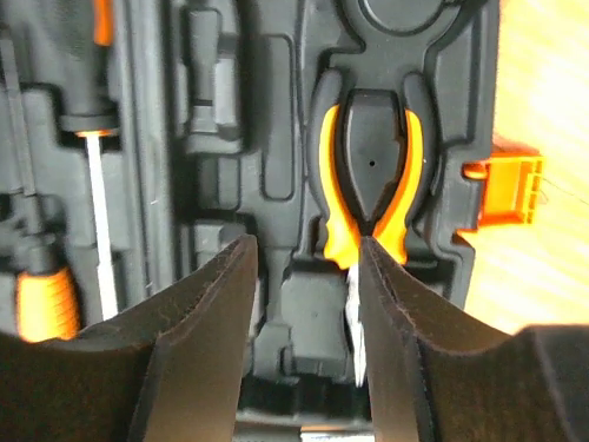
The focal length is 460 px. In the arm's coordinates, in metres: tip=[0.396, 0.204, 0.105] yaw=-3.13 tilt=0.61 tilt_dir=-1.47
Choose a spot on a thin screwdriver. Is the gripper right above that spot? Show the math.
Thin screwdriver: pixel (45, 294)
Spot straight below the gripper: (321, 194)
Gap right in the image ≈ -0.144 m
Gap up in the image ≈ -0.056 m
Image right, in the arm's axes = (cos(yaw), sin(yaw)) = (cos(-3.13), sin(-3.13)) = (-1.000, -0.012)
Image up, in the arm's axes = (-sin(yaw), cos(yaw)) = (0.012, -1.000)
Move = gap right × image right + gap up × image up = -0.144 × (-1.000, -0.012) + (-0.056) × (0.012, -1.000) = (0.143, 0.058) m
Target = tip + move = (0.396, 0.204) + (0.143, 0.058) = (0.539, 0.262) m
Length of the move = √(0.143² + 0.058²) = 0.154 m
Lined up (within 0.02 m)? 0.154 ≥ 0.02, so no
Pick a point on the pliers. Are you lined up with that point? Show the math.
Pliers: pixel (415, 101)
Spot straight below the gripper: (321, 194)
Gap right in the image ≈ 0.040 m
Gap up in the image ≈ 0.043 m
Image right, in the arm's axes = (cos(yaw), sin(yaw)) = (cos(-3.13), sin(-3.13)) = (-1.000, -0.012)
Image up, in the arm's axes = (-sin(yaw), cos(yaw)) = (0.012, -1.000)
Move = gap right × image right + gap up × image up = 0.040 × (-1.000, -0.012) + 0.043 × (0.012, -1.000) = (-0.039, -0.043) m
Target = tip + move = (0.396, 0.204) + (-0.039, -0.043) = (0.357, 0.161) m
Length of the move = √((-0.039)² + (-0.043)²) = 0.058 m
Lined up (within 0.02 m)? 0.058 ≥ 0.02, so no
